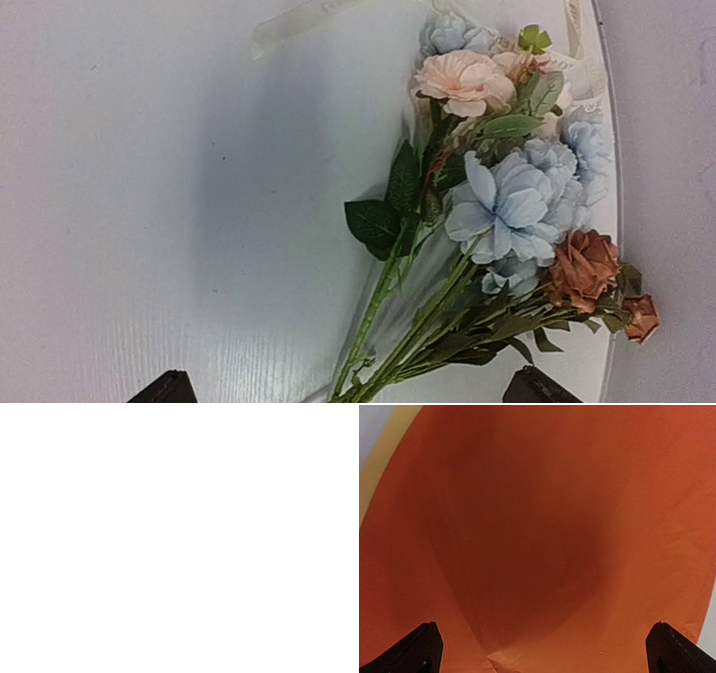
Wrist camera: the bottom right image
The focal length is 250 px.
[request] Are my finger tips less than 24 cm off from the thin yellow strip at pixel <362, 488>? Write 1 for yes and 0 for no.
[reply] 1
